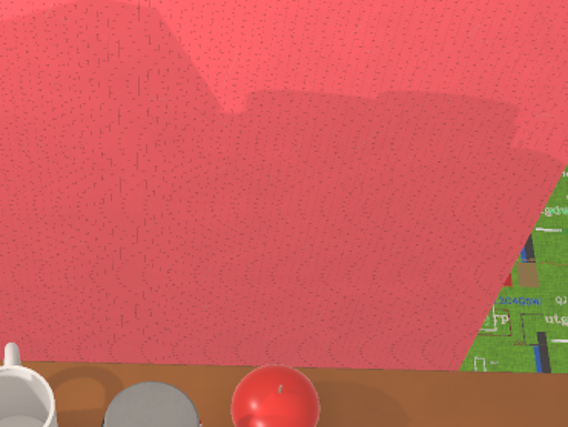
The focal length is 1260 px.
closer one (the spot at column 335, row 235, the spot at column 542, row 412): the spot at column 542, row 412
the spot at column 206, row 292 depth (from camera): 1.51 meters
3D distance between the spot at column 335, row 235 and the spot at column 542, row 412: 0.38 meters
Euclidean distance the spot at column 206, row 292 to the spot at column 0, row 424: 0.50 meters
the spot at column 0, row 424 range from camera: 1.03 meters
